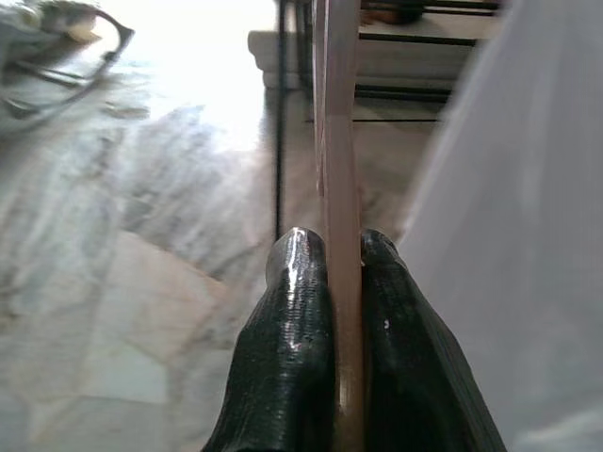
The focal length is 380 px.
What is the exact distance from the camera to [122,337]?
30.94 inches

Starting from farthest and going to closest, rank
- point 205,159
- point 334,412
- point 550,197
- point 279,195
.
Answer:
1. point 205,159
2. point 279,195
3. point 550,197
4. point 334,412

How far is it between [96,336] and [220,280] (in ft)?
0.895

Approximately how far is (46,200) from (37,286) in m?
0.267

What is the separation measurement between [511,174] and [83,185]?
43.32 inches

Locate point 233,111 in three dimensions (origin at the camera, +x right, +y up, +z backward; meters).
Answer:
(-0.231, 0.372, -1.273)

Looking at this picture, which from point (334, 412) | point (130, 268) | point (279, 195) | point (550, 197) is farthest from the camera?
point (130, 268)

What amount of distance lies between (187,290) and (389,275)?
833 millimetres

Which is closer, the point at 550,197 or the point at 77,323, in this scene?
the point at 550,197

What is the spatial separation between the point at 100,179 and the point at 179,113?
0.353 m

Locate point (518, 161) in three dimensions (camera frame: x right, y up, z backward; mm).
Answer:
(113, 32, -200)

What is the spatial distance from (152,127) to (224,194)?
1.315 feet

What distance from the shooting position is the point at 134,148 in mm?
1146

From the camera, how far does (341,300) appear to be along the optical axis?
67 mm

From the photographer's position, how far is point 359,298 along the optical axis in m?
0.067

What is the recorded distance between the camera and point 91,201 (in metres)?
1.000

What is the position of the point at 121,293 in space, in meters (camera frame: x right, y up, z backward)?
(-0.400, -0.154, -0.841)

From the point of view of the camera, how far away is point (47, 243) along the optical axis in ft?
3.003

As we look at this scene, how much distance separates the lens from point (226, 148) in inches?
45.25

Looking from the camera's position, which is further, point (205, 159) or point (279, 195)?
point (205, 159)

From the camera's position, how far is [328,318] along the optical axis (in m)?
0.063

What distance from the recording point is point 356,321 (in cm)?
6.6
